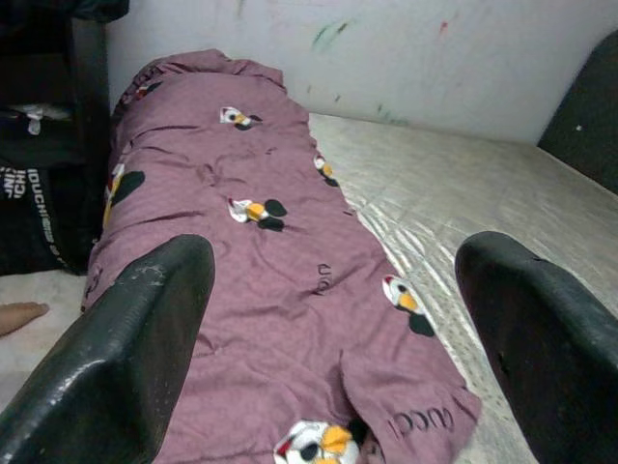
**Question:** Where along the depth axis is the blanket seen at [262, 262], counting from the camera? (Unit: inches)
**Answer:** roughly 26.4 inches

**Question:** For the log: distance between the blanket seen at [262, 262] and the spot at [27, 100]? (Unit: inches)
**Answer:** roughly 28.6 inches

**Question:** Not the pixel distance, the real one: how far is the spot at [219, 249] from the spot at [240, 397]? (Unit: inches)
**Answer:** roughly 11.1 inches

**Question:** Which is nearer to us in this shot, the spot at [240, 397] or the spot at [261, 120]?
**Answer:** the spot at [240, 397]

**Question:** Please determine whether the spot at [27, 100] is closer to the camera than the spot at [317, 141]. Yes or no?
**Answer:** yes

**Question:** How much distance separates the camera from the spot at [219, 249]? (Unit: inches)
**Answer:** roughly 26.6 inches

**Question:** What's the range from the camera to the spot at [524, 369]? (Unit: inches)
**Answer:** roughly 2.9 inches

